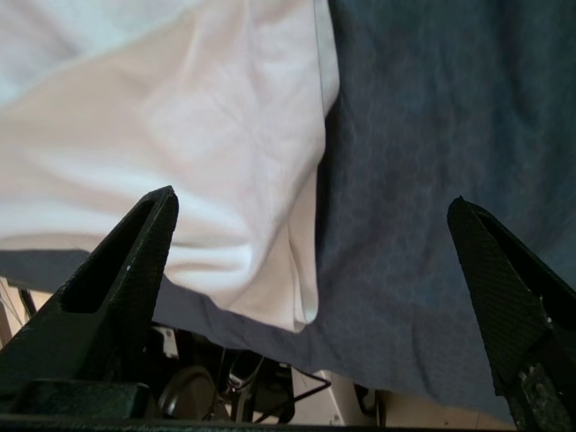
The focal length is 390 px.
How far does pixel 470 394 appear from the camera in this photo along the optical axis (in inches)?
7.23

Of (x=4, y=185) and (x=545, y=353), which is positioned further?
(x=4, y=185)

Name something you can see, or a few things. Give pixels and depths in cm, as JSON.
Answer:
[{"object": "dark sheet", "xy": [464, 149], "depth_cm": 14.8}]

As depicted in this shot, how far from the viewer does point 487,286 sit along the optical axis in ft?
0.327

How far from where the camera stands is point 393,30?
144mm

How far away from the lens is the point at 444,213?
0.156m

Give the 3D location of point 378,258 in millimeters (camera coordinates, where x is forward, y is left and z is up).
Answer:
(174, -40, -19)

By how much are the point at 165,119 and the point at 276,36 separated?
0.202 ft

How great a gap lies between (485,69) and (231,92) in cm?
9.7

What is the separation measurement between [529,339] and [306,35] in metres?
0.126

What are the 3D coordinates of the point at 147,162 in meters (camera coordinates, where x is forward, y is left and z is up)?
(0.193, 0.071, 0.027)

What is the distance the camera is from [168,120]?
6.86 inches

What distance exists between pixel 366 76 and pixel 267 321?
12.7 cm

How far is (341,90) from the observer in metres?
0.154

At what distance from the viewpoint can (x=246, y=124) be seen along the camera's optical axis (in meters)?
0.164

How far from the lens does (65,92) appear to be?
19.4 cm

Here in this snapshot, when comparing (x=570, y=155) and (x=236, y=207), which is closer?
(x=570, y=155)

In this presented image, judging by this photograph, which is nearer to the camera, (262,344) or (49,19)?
(49,19)
